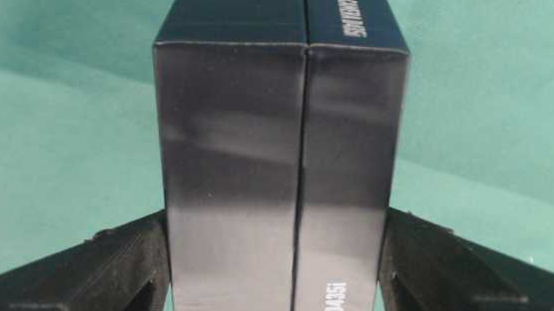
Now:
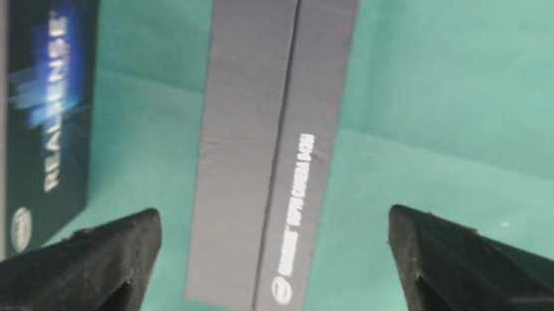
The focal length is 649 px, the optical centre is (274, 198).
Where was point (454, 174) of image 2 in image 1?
[480, 203]
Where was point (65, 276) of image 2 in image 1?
on the gripper
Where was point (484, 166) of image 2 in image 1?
[513, 196]
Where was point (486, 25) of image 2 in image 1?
[526, 40]
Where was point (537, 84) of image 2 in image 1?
out of view
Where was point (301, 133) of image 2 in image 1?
hidden
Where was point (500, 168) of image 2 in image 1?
[530, 198]
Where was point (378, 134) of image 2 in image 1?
[399, 156]
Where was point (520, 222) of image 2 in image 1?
[547, 257]
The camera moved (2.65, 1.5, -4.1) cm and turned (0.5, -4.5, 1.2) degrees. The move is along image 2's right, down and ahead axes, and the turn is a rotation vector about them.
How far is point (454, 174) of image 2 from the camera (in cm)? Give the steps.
In image 1: (480, 203)
Lens distortion: small
Without the rotation = (480, 203) rotated by (-0.5, 4.5, -1.2) degrees = (538, 204)
Parallax in x = 538 − 454 = 84 px
Pixels from centre = 538 − 274 = 264 px
Depth = (focal length × move right − pixels from centre × move ahead) / parallax = (649 × 2.65 − 264 × (-4.1)) / 84 = (1719.85 − (-1082.4)) / 84 = 2802.25 / 84 = 33.4 cm
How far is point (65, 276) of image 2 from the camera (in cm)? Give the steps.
In image 1: it moves with the camera, so can't triangulate
Depth ≈ 10.8 cm
